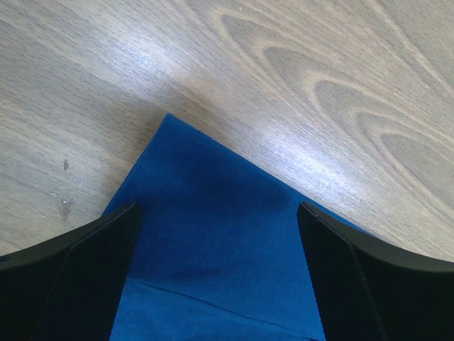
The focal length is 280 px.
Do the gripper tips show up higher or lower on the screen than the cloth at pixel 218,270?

higher

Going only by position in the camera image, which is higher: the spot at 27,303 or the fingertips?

the fingertips

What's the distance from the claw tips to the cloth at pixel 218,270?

approx 46 millimetres

